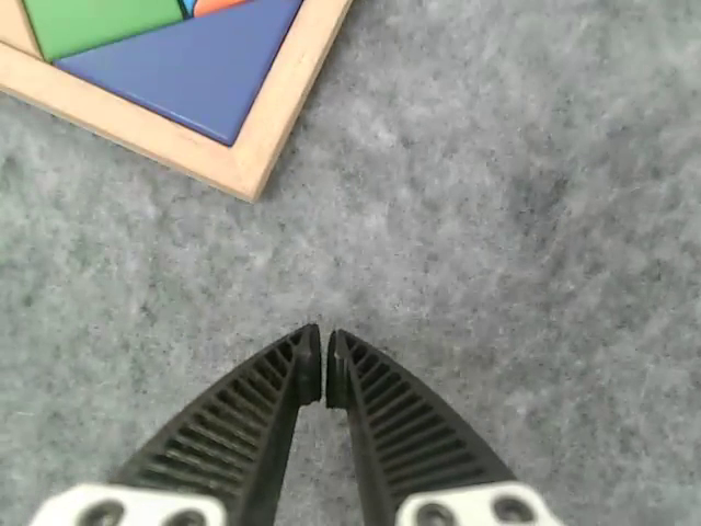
Operator: I want to know how far the spot at (90, 267) is from the spot at (363, 333). Give it in inches. No need to be exact. Digits only.
Robot: 3
Operator: So is the spot at (198, 56) further from the camera than 10 in, would you say?
Robot: no
Operator: Give me the depth of the spot at (639, 430). Give it in inches. No need to be exact. Digits only.
Robot: 6
Operator: Estimate how far from the lens the spot at (90, 267) is. Give it in inches. No need to be exact. Digits only.
Robot: 5
Operator: Work out how far the spot at (126, 375) is from the camera's viewpoint. Give it in inches. No need to be exact. Digits only.
Robot: 5
Operator: Looking at this photo, what's the depth of the spot at (78, 356), in inches? No need to be exact. Digits only.
Robot: 5
Operator: Report the depth value at the spot at (563, 156). Give it in inches. No need to be exact. Digits only.
Robot: 6
Operator: What's the depth to the spot at (363, 333), in inches? No need to be exact. Digits only.
Robot: 5
